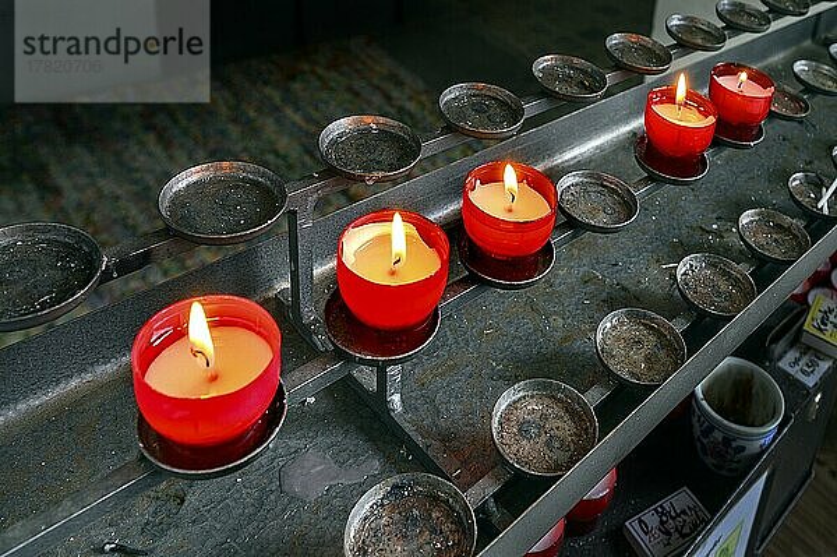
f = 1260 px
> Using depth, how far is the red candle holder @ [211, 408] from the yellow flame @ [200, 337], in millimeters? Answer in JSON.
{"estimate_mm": 37}
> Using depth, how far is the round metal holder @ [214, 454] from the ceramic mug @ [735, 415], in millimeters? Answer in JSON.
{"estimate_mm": 495}
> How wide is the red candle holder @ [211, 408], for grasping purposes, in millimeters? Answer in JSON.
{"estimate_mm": 66}
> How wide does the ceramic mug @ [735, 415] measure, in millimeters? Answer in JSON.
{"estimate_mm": 83}
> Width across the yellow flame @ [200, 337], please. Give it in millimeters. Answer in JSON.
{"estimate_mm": 10}
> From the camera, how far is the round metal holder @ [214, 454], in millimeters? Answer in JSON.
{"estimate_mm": 567}
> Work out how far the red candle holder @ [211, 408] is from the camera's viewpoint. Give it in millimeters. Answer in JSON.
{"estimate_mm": 545}
